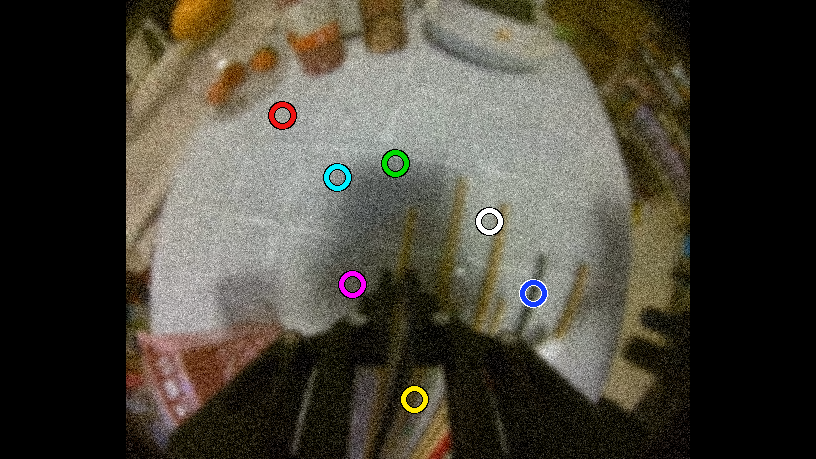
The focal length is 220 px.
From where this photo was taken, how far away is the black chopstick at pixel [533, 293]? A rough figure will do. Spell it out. One hundred forty-one millimetres
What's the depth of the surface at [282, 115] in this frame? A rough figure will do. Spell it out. One hundred ninety-eight millimetres
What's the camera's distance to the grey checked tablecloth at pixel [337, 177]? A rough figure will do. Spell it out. One hundred seventy-four millimetres
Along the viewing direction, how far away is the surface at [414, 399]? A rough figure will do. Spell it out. One hundred twenty-five millimetres
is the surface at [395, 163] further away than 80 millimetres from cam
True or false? True
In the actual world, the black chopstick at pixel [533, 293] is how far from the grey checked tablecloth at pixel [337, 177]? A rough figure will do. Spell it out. One hundred eighty-seven millimetres
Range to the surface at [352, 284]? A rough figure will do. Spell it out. One hundred fifty-two millimetres
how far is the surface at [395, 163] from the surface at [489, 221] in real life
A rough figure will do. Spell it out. Eighty-eight millimetres
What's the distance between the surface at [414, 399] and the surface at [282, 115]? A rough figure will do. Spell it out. Three hundred three millimetres
